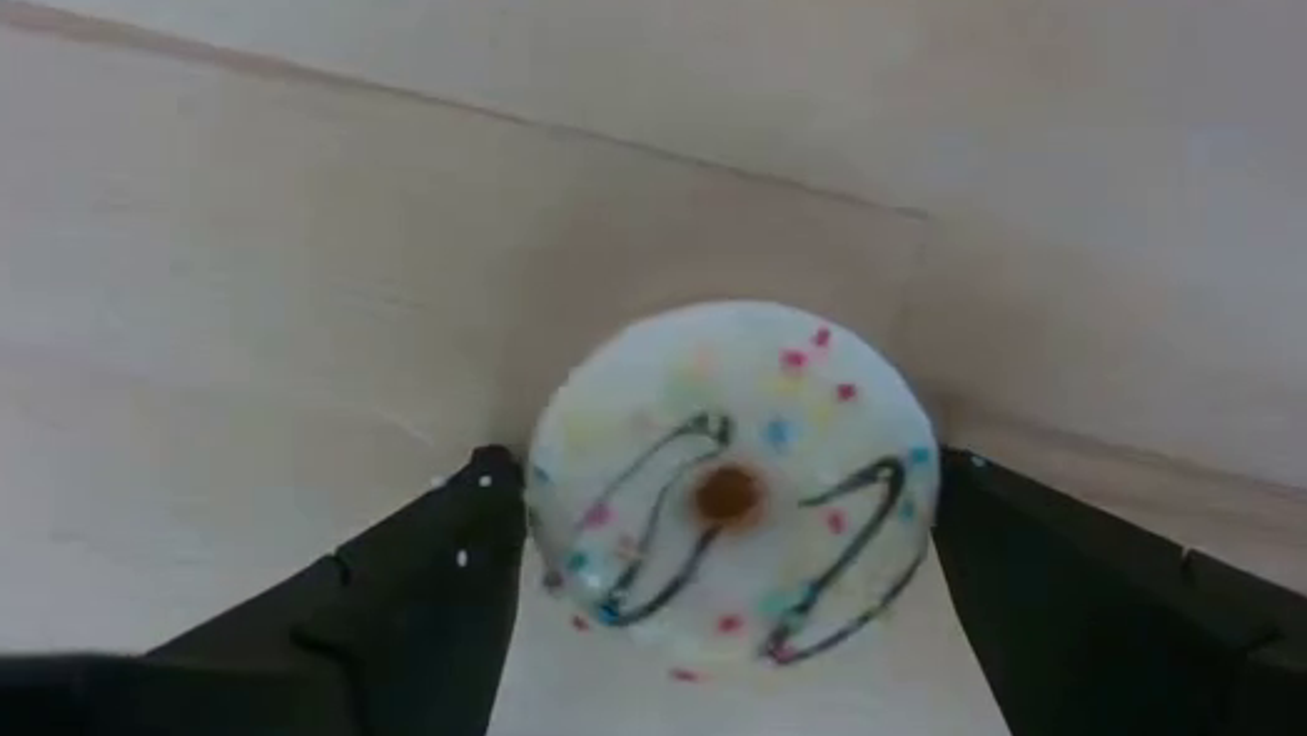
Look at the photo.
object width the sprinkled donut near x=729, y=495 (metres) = 0.05
